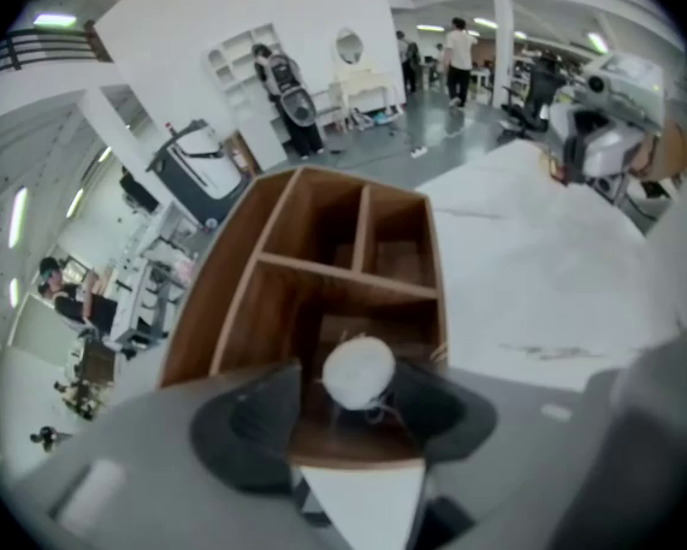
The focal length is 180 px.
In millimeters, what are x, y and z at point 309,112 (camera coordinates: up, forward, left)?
(1785, 1568, 372)

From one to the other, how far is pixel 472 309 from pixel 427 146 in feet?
7.51

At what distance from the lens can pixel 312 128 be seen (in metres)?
1.84

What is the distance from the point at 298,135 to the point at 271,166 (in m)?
0.69

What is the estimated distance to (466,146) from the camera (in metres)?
1.56

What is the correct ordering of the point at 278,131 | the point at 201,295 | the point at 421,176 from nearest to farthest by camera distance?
the point at 201,295
the point at 421,176
the point at 278,131

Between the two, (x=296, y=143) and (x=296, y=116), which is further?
(x=296, y=143)

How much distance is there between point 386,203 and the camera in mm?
152

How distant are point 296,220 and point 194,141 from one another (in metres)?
2.13

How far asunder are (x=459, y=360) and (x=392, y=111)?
3.72 meters

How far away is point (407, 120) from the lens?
2175 mm

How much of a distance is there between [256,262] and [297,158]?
8.990 ft

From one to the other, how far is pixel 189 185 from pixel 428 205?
2.25m

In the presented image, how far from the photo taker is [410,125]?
2059mm

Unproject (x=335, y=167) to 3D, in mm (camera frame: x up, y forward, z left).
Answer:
(1192, 1834, 94)

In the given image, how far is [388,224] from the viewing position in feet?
0.56

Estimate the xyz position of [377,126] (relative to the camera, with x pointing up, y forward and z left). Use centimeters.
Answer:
(220.6, 222.1, -50.1)

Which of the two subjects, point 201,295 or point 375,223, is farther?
point 375,223

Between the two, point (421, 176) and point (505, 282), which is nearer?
point (505, 282)

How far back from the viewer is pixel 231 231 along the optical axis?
0.13 m

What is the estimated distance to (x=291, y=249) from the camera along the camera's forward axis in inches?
5.13

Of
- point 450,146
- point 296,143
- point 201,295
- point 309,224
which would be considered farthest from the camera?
point 296,143

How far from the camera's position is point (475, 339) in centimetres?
14.4
